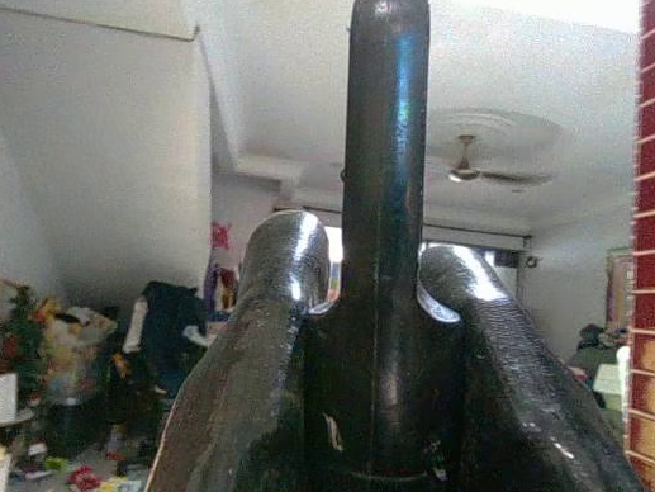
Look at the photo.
Measured from the camera, the surface at <641, 187> is 24.0 inches away.
In the depth comparison of the surface at <641, 245> and the surface at <393, 244>, the closer one is the surface at <393, 244>.
Looking through the camera, the surface at <354, 367> is about 2.6 inches away.
Measured point to point, the surface at <414, 75> and the surface at <641, 187> are 25.7 inches apart.
The surface at <414, 75> is at a depth of 2.7 inches.
Measured from the camera, the surface at <366, 142> is 2.7 inches away.
